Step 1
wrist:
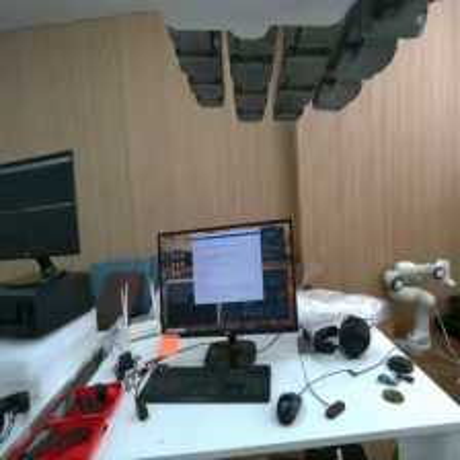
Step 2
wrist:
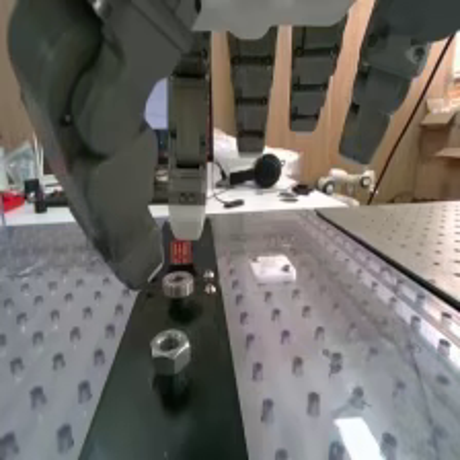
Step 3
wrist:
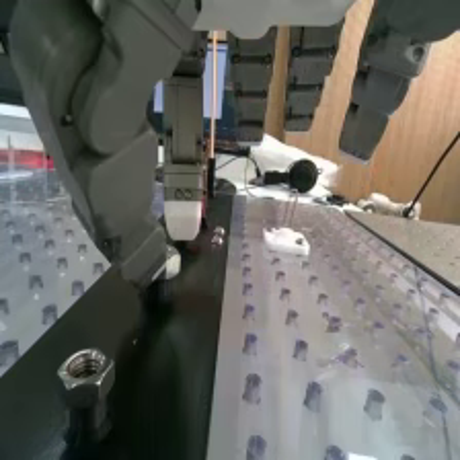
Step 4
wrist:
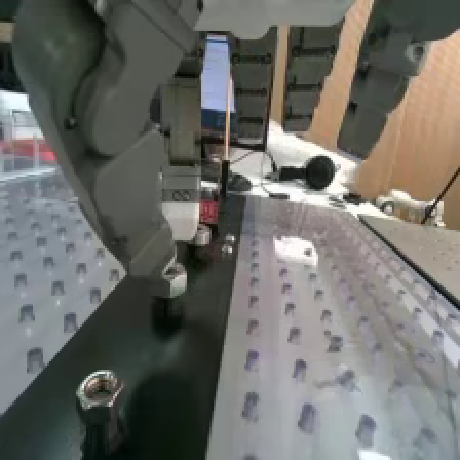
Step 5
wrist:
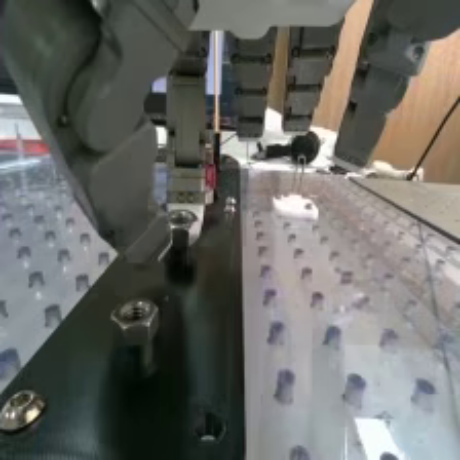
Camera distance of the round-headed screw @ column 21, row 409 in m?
About 0.07 metres

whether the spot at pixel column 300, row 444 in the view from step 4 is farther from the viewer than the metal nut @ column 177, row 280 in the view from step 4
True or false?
False

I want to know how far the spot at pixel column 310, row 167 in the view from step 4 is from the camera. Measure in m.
About 1.02 metres

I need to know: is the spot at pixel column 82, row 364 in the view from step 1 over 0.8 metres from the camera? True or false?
True

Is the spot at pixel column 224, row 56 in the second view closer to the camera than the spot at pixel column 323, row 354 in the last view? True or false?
False

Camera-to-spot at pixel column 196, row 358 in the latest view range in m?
About 0.09 metres

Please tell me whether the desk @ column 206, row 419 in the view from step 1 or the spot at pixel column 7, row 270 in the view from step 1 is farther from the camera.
The spot at pixel column 7, row 270 in the view from step 1

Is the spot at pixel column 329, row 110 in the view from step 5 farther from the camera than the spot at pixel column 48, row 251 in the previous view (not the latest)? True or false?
True

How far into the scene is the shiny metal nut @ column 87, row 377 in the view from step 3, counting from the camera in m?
About 0.08 metres

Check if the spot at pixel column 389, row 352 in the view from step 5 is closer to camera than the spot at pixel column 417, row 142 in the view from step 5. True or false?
True

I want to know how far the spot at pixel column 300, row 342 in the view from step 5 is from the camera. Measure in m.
About 0.11 metres

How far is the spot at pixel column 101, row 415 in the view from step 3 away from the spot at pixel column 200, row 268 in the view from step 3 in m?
About 0.10 metres

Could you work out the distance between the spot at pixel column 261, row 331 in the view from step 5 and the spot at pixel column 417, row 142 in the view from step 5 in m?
About 3.08 metres

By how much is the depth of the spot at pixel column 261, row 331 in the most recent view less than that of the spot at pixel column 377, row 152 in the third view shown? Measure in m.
2.45 metres

